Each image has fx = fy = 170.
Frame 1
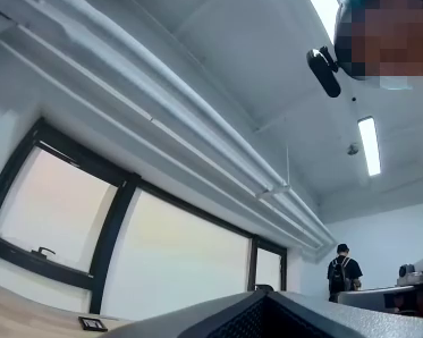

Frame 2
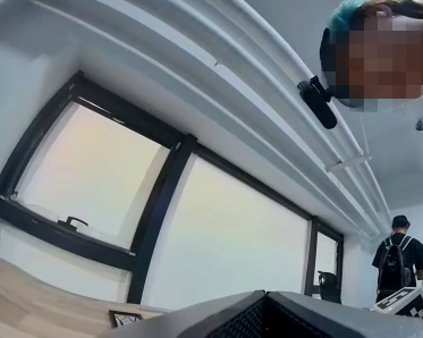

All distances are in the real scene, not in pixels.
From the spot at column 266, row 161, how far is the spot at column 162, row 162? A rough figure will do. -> Roughly 0.7 meters
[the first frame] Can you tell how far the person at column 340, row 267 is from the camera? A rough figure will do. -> Roughly 1.7 meters
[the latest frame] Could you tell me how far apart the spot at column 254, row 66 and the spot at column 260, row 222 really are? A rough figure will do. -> Roughly 1.2 meters
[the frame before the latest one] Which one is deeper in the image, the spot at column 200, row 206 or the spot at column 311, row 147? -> The spot at column 311, row 147
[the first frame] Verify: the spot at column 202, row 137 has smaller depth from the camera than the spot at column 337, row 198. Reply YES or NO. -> YES
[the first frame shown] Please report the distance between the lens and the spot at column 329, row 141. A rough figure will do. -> Roughly 2.4 meters
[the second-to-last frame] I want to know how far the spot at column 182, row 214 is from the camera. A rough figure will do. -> Roughly 1.8 meters
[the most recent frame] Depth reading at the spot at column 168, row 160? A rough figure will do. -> Roughly 1.2 meters
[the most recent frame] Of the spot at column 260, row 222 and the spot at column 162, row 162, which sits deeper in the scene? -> The spot at column 260, row 222
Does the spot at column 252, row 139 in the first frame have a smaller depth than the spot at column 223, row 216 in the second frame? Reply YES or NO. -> NO
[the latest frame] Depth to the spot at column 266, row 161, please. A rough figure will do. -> Roughly 1.3 meters
